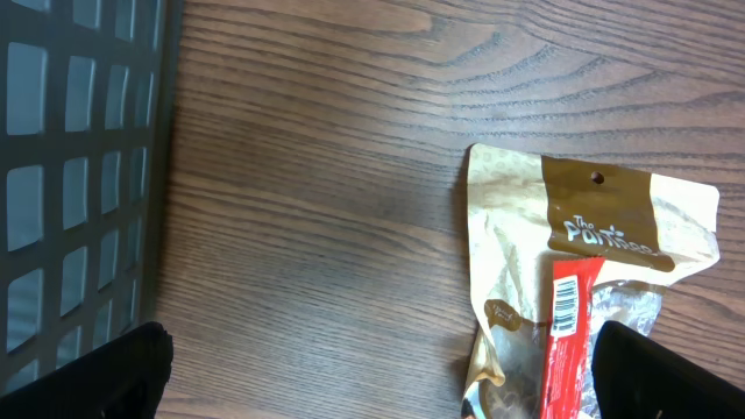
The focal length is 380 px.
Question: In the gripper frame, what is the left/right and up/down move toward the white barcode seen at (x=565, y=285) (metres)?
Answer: In the tool frame, pointing the fingers straight at the white barcode seen at (x=565, y=285) calls for a shift of 0.10 metres to the right and 0.05 metres down.

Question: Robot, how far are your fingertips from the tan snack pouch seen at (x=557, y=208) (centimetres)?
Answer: My estimate: 16 centimetres.

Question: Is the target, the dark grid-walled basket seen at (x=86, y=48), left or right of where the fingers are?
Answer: That's left.

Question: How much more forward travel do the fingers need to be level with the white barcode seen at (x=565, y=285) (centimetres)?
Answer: Still 9 centimetres.

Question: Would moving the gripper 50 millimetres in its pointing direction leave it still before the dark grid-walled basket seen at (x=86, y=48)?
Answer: Yes

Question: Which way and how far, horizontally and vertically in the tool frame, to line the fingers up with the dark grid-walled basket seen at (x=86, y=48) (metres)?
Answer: Move the gripper 0.10 metres to the left and 0.07 metres up.

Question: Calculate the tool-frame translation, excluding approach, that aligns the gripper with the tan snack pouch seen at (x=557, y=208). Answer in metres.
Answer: Aligning the claw with the tan snack pouch seen at (x=557, y=208) in the gripper's own frame takes 0.10 metres to the right and 0.02 metres down.

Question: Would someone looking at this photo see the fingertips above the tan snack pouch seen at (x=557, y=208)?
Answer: No.

